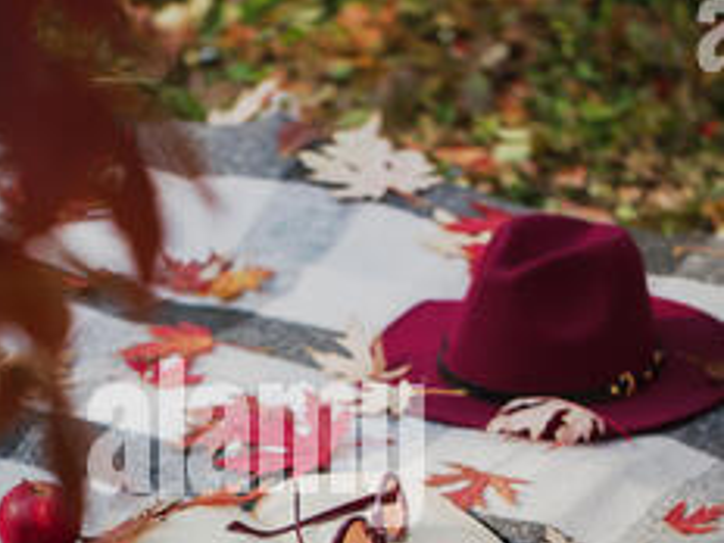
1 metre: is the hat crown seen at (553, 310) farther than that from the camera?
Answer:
Yes.
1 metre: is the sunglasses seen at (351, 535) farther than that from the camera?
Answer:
Yes.
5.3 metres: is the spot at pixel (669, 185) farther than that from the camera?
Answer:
No.
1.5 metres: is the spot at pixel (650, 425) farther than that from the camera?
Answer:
Yes.
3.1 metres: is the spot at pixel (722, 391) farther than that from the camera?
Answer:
No.
